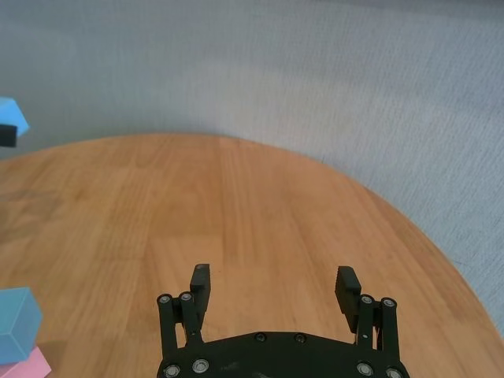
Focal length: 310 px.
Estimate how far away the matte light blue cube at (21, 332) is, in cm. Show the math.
Actual size ≈ 4.0 cm
Edge pixels: (21, 287), (21, 360)
Size in the image = 360 − 287 = 73 px
Depth = focal length × actual size / size in the image = 310 × 4.0 / 73 = 17.0 cm
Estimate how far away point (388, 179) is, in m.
0.460
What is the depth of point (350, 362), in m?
0.097
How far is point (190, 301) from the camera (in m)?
0.140
